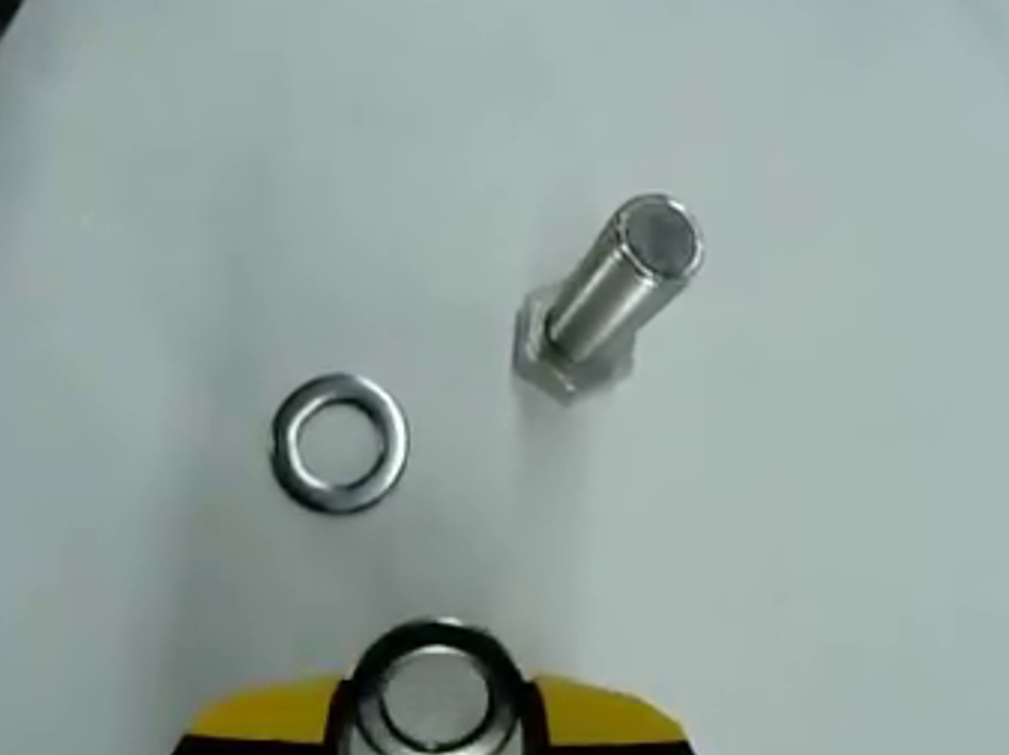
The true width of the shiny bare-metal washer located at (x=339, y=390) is 3.5 centimeters.
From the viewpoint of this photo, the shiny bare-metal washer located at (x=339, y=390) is 16.4 centimeters away.
